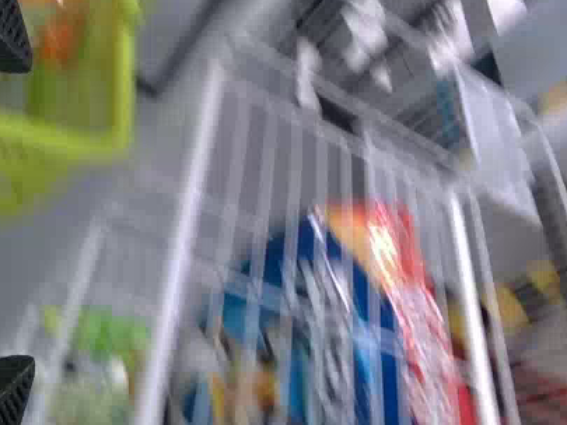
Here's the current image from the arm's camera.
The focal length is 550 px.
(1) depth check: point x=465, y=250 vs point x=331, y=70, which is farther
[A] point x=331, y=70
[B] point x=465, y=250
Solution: [A] point x=331, y=70
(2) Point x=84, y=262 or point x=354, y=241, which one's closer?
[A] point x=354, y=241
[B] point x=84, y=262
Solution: [A] point x=354, y=241
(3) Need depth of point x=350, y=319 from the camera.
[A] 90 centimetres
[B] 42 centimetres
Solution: [B] 42 centimetres
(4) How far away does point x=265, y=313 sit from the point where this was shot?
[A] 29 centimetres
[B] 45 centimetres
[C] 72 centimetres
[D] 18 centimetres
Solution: [B] 45 centimetres
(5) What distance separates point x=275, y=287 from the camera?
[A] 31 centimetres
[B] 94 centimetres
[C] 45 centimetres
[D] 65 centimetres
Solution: [C] 45 centimetres
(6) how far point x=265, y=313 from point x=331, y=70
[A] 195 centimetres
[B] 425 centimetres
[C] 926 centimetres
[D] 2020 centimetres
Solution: [A] 195 centimetres
